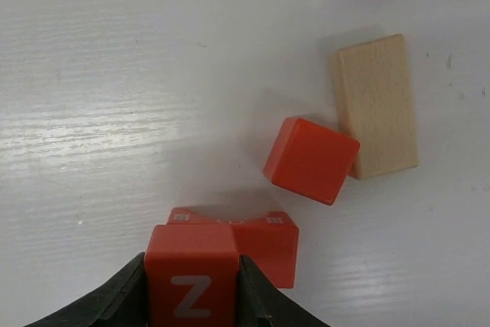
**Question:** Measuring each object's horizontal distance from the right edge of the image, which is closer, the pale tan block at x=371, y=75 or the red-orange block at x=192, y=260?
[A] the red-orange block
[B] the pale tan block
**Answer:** B

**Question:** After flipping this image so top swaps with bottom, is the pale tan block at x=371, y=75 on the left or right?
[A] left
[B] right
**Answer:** B

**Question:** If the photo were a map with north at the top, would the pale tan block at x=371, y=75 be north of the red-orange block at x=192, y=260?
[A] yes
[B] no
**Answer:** A

